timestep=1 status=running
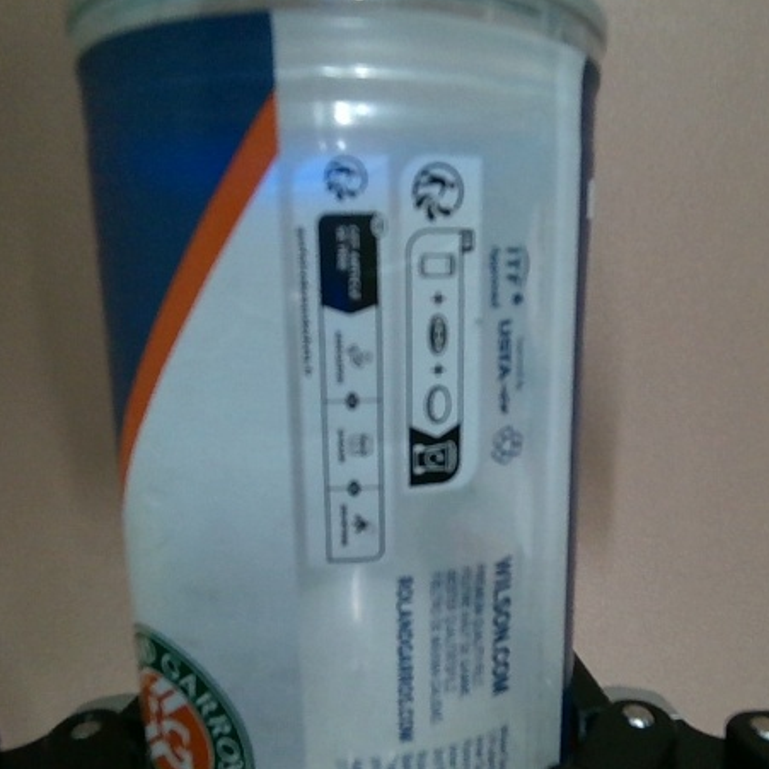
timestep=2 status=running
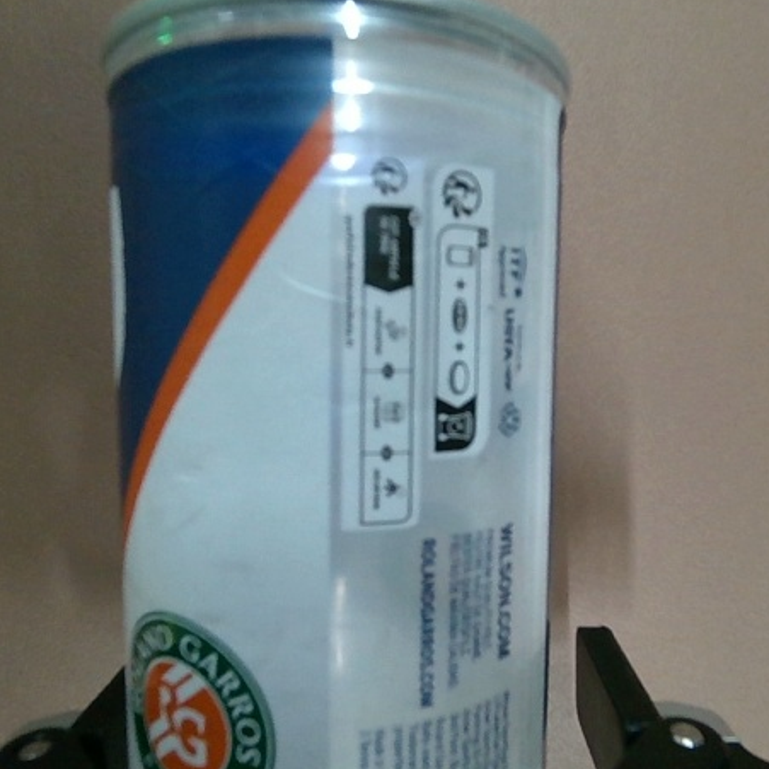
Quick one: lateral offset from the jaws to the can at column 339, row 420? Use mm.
left 1 millimetre
